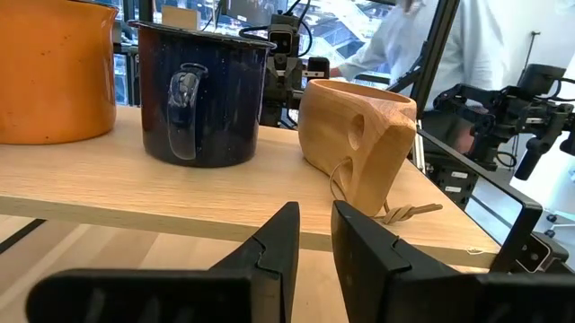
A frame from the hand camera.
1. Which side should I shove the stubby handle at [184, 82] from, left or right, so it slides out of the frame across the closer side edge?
Right
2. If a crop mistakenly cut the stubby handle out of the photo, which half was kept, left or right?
Right
